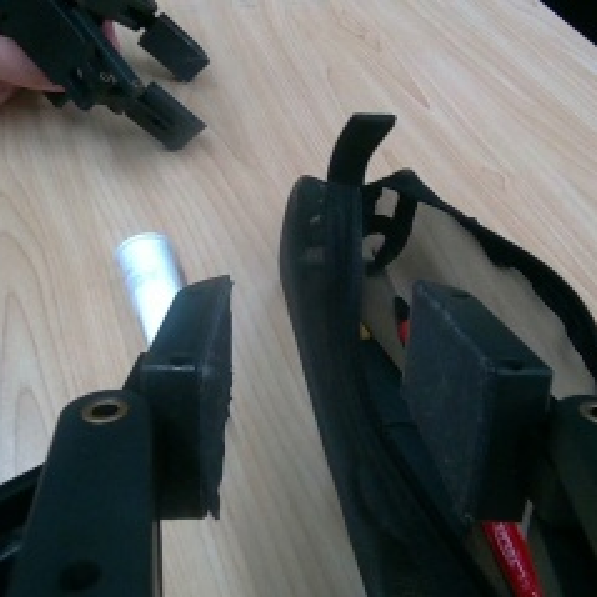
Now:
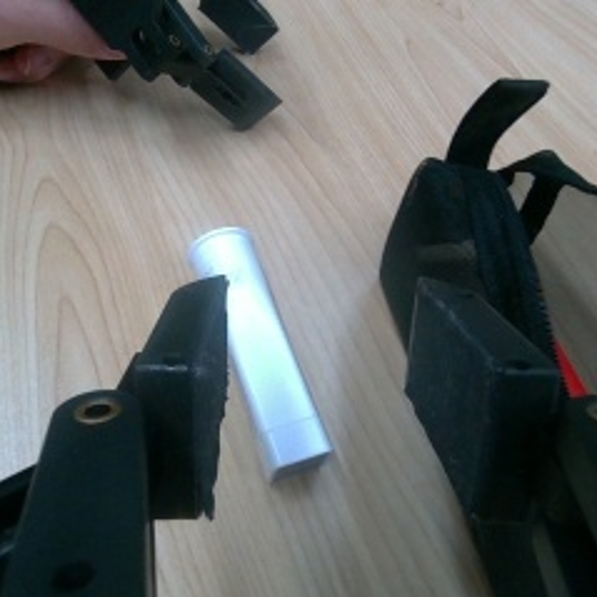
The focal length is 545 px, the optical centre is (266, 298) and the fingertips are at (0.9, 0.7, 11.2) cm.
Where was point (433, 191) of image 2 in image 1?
[308, 205]
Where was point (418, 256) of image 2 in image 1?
[296, 255]
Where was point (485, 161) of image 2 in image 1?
[360, 179]
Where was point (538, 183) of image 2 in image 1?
[402, 198]
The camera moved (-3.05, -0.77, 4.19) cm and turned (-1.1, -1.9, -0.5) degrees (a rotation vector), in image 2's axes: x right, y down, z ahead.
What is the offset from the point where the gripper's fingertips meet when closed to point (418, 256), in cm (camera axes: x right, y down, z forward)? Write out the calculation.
In image 1: (296, 255)
Lens distortion: small
Corrected for the turn = (296, 255) rotated by (1.1, 1.9, 0.5) degrees = (315, 245)
Shift in x = 315 − 418 = -103 px
Pixels from centre = 315 − 266 = 49 px
Depth = (focal length × move right − pixels from centre × move ahead) / shift = (545 × (-3.05) − 49 × 4.19) / (-103) = (-1662.25 − 205.31) / (-103) = -1867.56 / (-103) = 18.1 cm
Right of the camera = (x − centre x) × depth / focal length = (418 − 266) × 18.1 / 545 = 5.0 cm
Down from the camera = (y − centre y) × depth / focal length = (256 − 298) × 18.1 / 545 = -1.4 cm
From the fingertips = (right, down, depth) − fingertips = (5.0, -1.4, 18.1) − (0.9, 0.7, 11.2) = (4.1, -2.1, 6.9) cm
Would closing now pinch that exact spot? no
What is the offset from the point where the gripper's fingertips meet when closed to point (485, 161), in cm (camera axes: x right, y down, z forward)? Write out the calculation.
In image 1: (360, 179)
Lens distortion: small
Corrected for the turn = (360, 179) rotated by (1.1, 1.9, 0.5) degrees = (380, 168)
Shift in x = 380 − 485 = -105 px
Pixels from centre = 380 − 266 = 114 px
Depth = (focal length × move right − pixels from centre × move ahead) / shift = (545 × (-3.05) − 114 × 4.19) / (-105) = (-1662.25 − 477.66) / (-105) = -2139.91 / (-105) = 20.4 cm
Right of the camera = (x − centre x) × depth / focal length = (485 − 266) × 20.4 / 545 = 8.2 cm
Down from the camera = (y − centre y) × depth / focal length = (161 − 298) × 20.4 / 545 = -5.1 cm
From the fingertips = (right, down, depth) − fingertips = (8.2, -5.1, 20.4) − (0.9, 0.7, 11.2) = (7.3, -5.8, 9.2) cm
Would closing now pinch that exact spot? no
